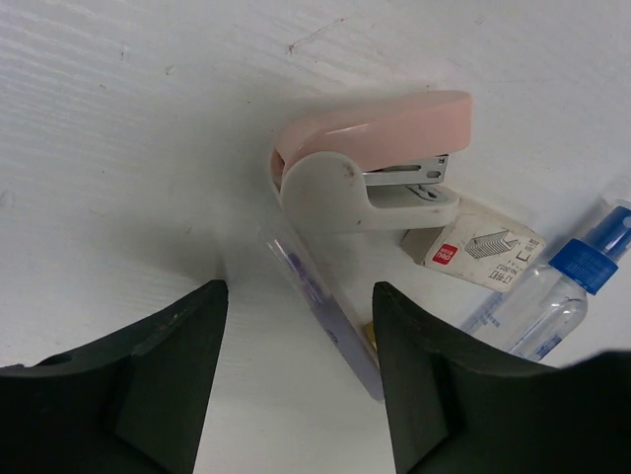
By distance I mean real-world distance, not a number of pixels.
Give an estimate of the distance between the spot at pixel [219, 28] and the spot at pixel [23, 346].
approx. 12.9 cm
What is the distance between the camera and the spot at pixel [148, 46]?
approx. 10.3 cm
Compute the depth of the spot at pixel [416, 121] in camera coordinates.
approx. 11.0 cm
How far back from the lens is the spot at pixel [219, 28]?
approx. 10.5 cm
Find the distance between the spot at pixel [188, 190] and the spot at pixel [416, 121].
approx. 7.4 cm
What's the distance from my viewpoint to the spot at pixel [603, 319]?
approx. 22.6 cm
